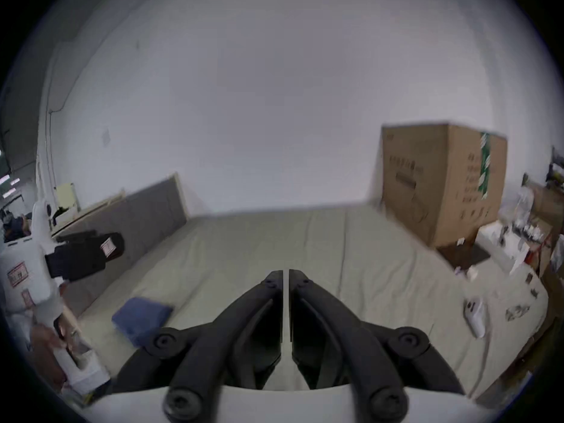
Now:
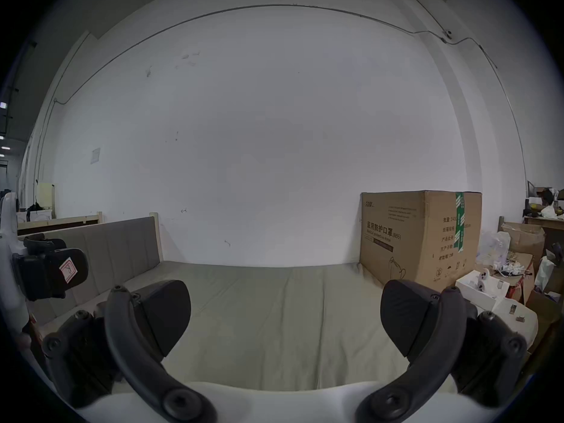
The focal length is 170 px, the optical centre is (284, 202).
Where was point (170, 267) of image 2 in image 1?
[196, 222]
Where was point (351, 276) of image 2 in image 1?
[373, 213]
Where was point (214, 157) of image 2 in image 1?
[222, 106]
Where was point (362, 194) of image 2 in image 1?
[383, 126]
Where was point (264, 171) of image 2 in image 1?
[275, 111]
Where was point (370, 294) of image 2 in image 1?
[392, 233]
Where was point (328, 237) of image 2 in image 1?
[349, 173]
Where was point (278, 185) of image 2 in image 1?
[292, 123]
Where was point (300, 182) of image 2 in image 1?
[315, 118]
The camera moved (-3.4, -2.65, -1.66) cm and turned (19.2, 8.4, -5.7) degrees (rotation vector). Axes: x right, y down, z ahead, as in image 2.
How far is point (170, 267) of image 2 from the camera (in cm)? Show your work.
Same point in image 1: (196, 222)
Lens distortion: too large to triangulate
Estimated depth ~ 97.2 cm
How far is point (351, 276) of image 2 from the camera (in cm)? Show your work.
Same point in image 1: (373, 213)
Lens distortion: too large to triangulate
Estimated depth ~ 89.8 cm
